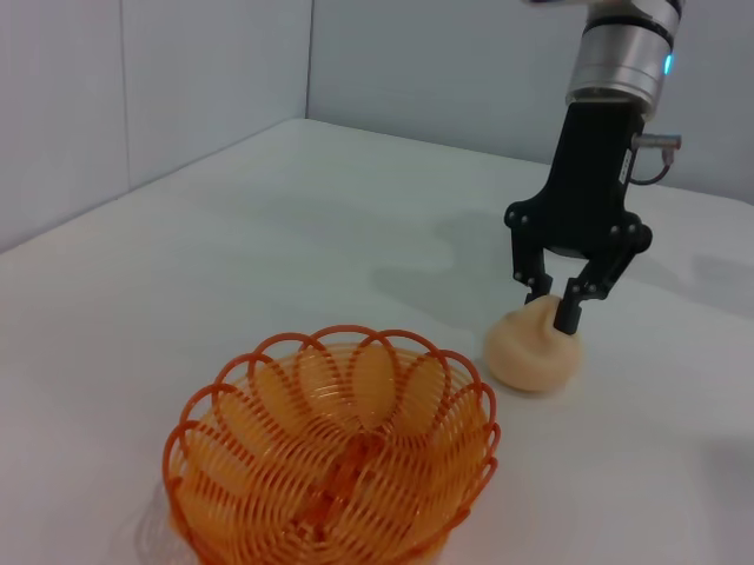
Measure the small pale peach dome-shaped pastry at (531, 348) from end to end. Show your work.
True size ≈ 5.5 cm
Edges: (513, 311), (553, 391)
Size in pixels = √((553 − 513)² + (391 − 311)²) = 89 px
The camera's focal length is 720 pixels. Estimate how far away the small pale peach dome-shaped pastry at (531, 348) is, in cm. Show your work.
Depth = focal length × true size / size in pixels = 720 × 5.5 / 89 = 44.5 cm
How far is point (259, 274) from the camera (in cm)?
54.8
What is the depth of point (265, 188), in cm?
71.4
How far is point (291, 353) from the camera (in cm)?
45.6
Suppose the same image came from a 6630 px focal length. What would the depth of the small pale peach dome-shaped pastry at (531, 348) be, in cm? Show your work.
Depth = focal length × true size / size in pixels = 6630 × 5.5 / 89 = 409.7 cm
